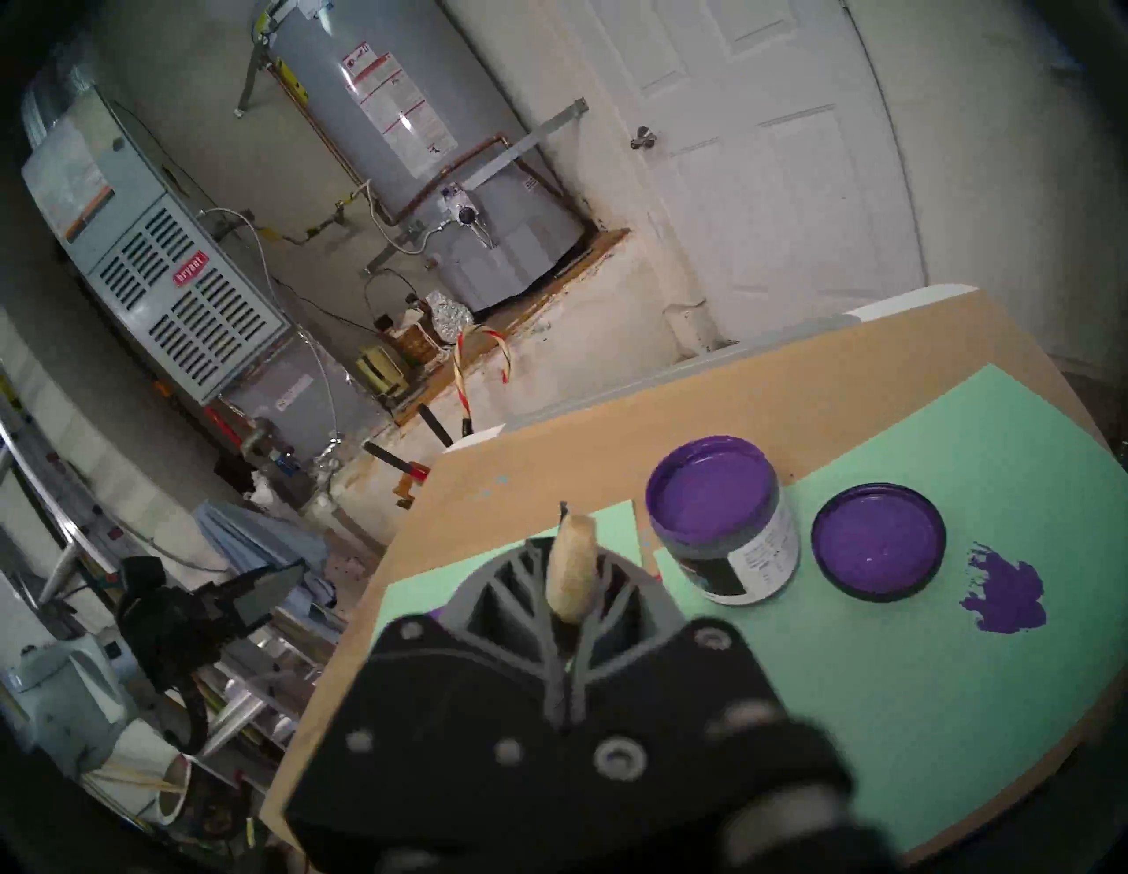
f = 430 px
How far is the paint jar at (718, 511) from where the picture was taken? It's about 0.225 meters away.
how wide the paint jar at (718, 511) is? Around 0.065 meters across.
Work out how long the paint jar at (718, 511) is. Roughly 0.098 meters.
